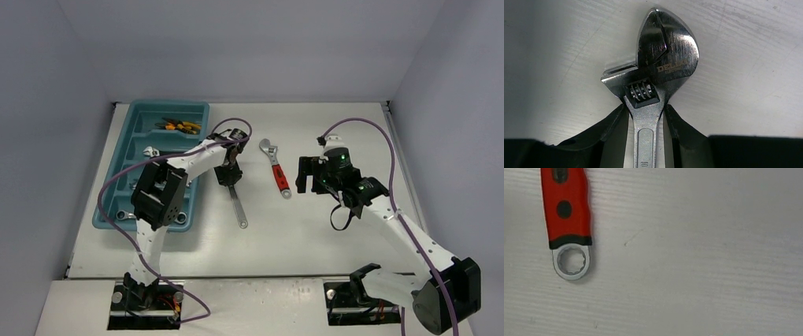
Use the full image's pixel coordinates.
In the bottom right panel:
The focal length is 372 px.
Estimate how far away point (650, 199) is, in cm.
28.4
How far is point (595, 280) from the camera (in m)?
0.293
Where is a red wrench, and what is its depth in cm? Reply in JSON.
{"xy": [561, 174], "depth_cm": 28.2}
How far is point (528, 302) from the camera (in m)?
0.303
